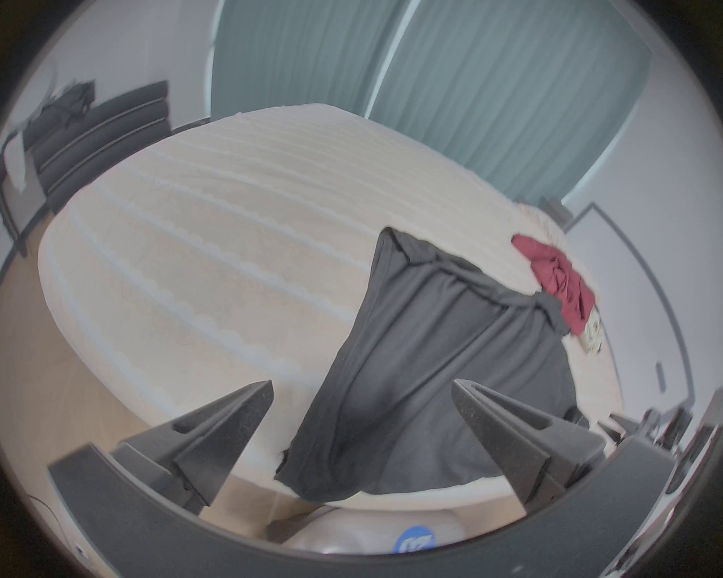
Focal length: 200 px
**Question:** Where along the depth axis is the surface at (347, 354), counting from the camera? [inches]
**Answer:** approx. 7.0 inches

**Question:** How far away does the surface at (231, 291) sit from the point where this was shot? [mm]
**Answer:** approx. 176 millimeters

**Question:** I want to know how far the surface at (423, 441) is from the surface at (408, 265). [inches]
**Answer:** approx. 8.5 inches

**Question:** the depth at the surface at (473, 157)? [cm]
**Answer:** approx. 119.9 centimeters

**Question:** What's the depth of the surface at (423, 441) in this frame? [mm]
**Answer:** approx. 149 millimeters

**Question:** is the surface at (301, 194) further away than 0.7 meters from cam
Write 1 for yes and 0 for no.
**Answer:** 0

